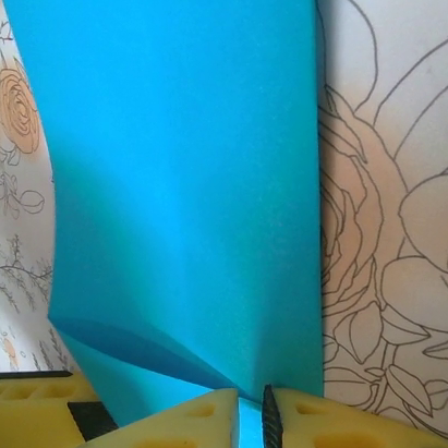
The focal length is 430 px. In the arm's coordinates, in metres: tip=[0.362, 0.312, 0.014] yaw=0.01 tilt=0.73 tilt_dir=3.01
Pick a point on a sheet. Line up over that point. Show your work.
Sheet: pixel (184, 179)
Going straight down, the gripper lands at: (260, 402)
Gap right in the image ≈ -0.019 m
Gap up in the image ≈ 0.048 m
Image right, in the arm's axes = (cos(yaw), sin(yaw)) = (cos(0.01), sin(0.01)) = (1.000, 0.010)
Image up, in the arm's axes = (-sin(yaw), cos(yaw)) = (-0.010, 1.000)
Move = gap right × image right + gap up × image up = -0.019 × (1.000, 0.010) + 0.048 × (-0.010, 1.000) = (-0.019, 0.048) m
New position = tip + move = (0.362, 0.312) + (-0.019, 0.048) = (0.343, 0.360) m
Length of the move = √((-0.019)² + 0.048²) = 0.052 m
Lined up before the move (within 0.02 m)? 0.052 ≥ 0.02, so no
